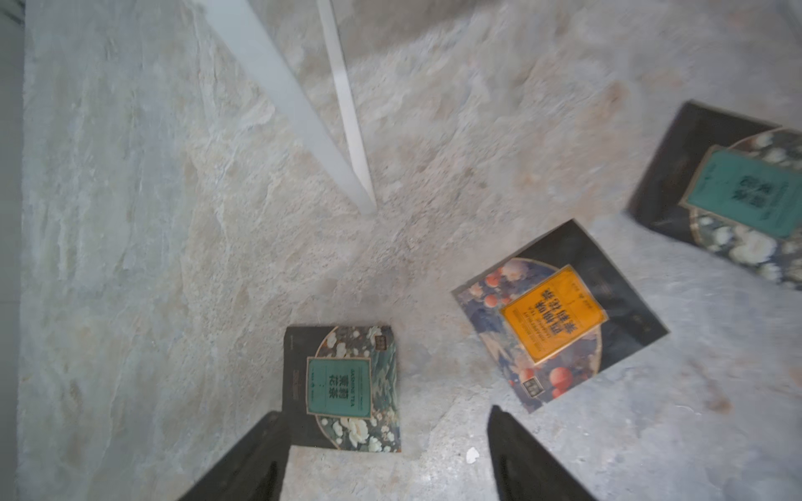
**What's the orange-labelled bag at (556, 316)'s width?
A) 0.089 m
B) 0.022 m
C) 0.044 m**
A) 0.089 m

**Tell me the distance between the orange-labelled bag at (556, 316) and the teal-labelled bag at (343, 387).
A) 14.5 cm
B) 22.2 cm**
A) 14.5 cm

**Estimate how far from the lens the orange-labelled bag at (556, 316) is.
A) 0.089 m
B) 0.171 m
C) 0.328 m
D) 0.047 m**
B) 0.171 m

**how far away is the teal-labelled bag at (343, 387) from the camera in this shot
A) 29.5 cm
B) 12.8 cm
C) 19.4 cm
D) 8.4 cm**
C) 19.4 cm

